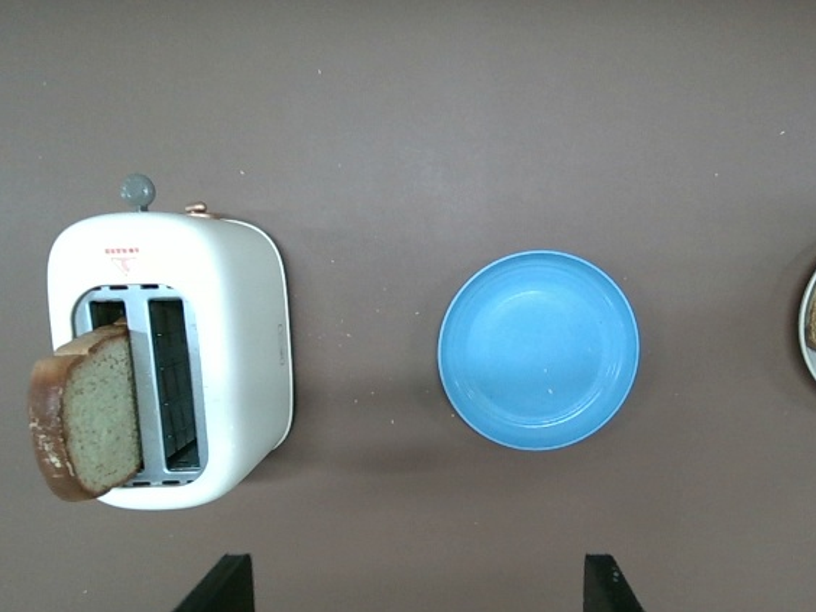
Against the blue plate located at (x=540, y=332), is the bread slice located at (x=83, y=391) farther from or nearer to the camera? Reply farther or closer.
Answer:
closer
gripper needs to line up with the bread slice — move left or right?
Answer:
left
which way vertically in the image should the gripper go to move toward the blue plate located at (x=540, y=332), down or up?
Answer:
up
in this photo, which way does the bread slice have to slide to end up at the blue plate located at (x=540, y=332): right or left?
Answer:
right
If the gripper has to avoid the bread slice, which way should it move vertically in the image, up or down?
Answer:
down
